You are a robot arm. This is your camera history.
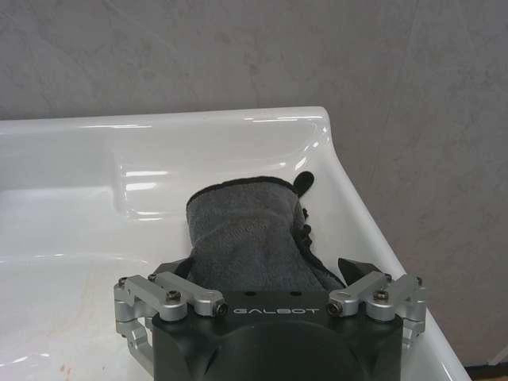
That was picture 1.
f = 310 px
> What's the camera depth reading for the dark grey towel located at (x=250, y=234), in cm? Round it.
21cm
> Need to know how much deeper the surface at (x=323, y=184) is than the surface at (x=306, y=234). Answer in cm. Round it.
6cm
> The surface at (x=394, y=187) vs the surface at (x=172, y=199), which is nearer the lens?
The surface at (x=172, y=199)
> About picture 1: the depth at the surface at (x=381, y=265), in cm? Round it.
20cm
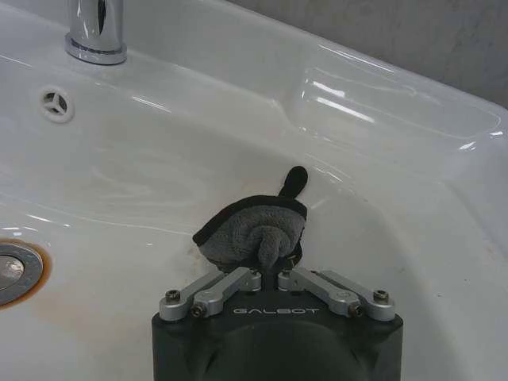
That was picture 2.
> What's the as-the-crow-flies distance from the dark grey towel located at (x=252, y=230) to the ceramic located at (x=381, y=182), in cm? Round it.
13cm
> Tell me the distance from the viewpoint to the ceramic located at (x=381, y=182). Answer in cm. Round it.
26cm
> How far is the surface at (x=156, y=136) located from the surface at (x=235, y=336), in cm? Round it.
19cm
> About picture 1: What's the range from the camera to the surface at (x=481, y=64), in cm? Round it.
33cm
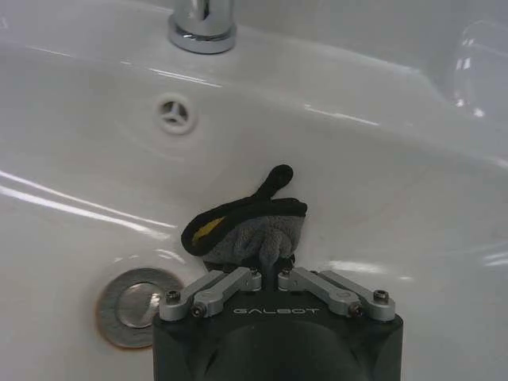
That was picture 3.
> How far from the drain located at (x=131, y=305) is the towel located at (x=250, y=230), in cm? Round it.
11cm
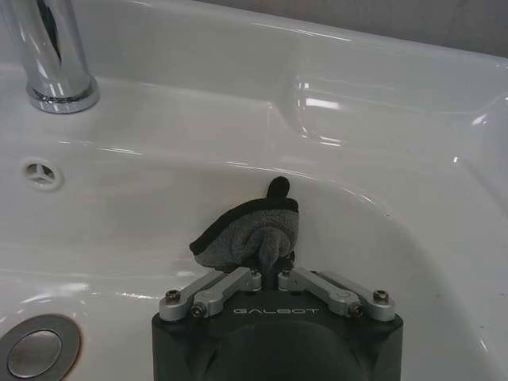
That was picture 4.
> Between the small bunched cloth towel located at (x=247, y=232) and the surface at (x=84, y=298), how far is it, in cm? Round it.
16cm
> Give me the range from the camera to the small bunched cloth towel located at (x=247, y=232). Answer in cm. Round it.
20cm
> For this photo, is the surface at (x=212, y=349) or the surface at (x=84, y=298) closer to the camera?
The surface at (x=212, y=349)
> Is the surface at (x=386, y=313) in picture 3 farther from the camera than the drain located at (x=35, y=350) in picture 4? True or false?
False
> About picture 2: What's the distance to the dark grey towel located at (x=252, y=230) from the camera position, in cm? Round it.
20cm
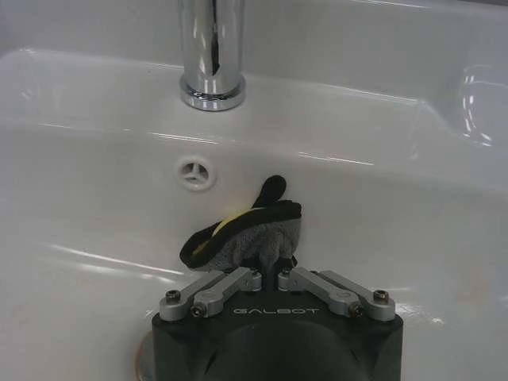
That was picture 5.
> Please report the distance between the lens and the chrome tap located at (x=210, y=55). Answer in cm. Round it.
20cm
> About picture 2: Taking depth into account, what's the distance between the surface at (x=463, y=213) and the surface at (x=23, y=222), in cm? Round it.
37cm
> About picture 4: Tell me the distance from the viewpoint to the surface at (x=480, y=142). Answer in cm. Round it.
28cm
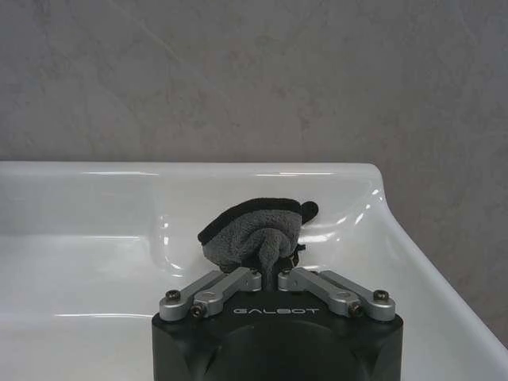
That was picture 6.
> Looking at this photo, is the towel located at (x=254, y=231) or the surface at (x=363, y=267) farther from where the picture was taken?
The surface at (x=363, y=267)
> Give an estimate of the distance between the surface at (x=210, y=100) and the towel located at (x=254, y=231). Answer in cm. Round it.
15cm
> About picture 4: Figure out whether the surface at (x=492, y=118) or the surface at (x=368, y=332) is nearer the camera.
The surface at (x=368, y=332)
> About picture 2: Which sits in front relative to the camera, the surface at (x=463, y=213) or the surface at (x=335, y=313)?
The surface at (x=335, y=313)
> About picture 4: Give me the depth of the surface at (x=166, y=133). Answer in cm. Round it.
24cm
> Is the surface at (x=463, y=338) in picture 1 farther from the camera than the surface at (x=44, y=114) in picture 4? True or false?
True
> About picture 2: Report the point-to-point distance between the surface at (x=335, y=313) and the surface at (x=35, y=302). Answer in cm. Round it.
22cm
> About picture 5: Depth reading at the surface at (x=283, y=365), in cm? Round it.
10cm
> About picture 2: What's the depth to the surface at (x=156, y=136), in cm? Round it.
25cm
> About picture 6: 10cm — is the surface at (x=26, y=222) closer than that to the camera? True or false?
False
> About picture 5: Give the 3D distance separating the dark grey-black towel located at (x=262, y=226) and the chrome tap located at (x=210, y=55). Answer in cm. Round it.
12cm
